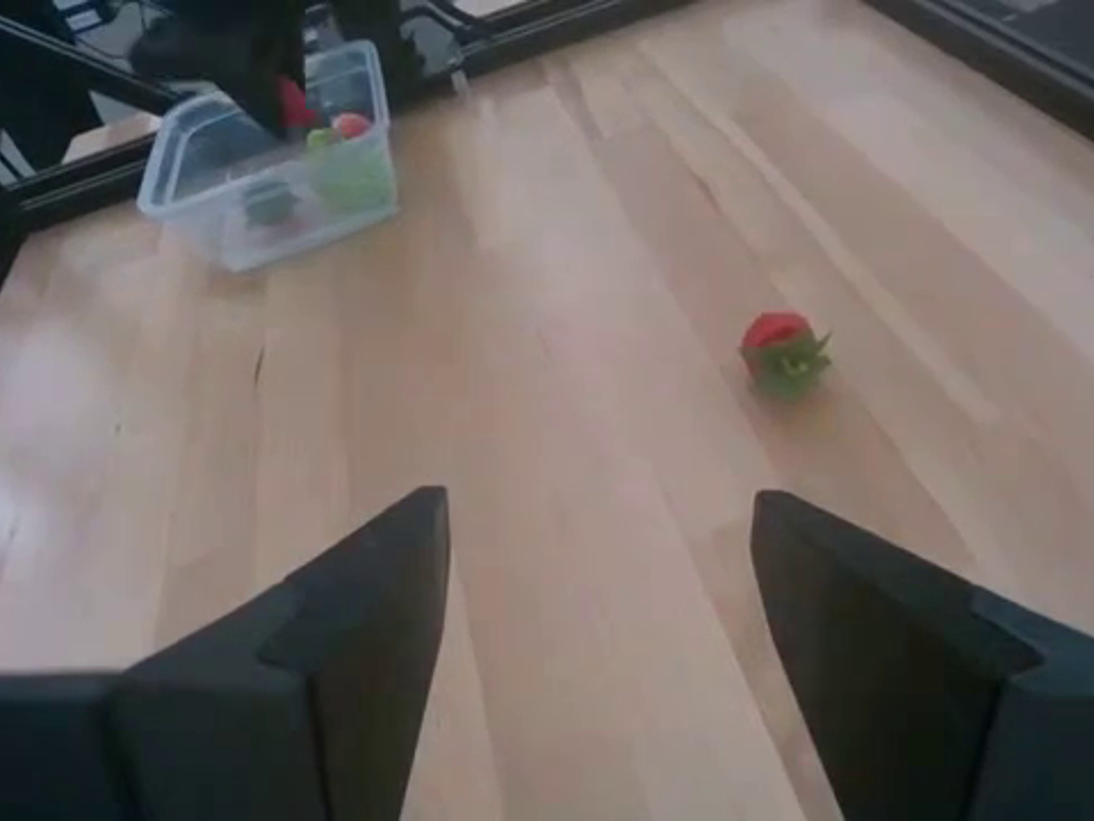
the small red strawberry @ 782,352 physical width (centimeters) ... 3.7
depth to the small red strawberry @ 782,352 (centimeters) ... 32.8
